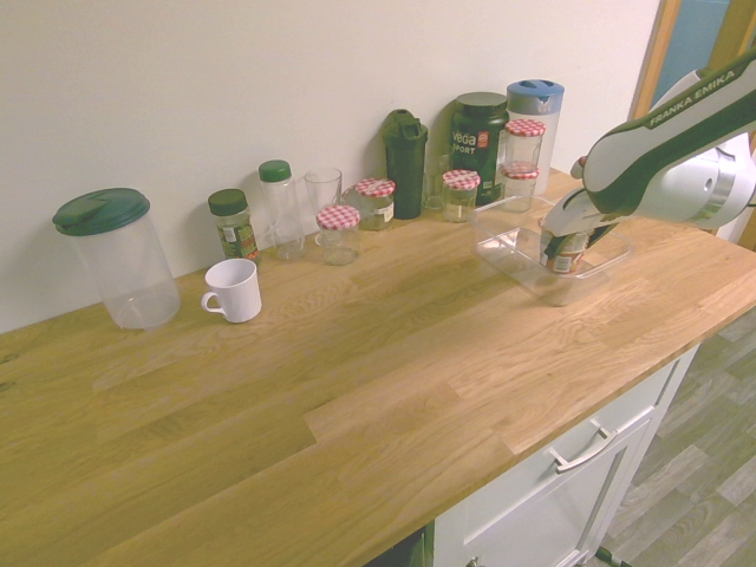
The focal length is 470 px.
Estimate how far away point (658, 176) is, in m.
0.477
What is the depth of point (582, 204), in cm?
64.0
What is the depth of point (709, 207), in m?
0.507
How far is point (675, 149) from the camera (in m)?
0.438
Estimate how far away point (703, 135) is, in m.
0.413
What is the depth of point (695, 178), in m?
0.491
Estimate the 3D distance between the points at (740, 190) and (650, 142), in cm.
12.8
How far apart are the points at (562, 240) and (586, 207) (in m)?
0.112
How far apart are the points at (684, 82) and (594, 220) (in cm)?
21.1
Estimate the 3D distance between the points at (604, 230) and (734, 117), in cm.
38.8
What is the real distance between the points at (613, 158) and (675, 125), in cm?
6.8
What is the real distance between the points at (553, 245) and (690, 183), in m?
0.292
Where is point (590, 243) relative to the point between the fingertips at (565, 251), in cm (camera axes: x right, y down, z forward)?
3.5, -1.1, -1.8
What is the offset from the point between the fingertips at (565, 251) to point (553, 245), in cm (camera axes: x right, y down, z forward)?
-3.5, -0.7, -3.7
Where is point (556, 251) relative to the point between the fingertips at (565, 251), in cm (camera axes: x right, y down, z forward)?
-3.0, 0.3, -4.2
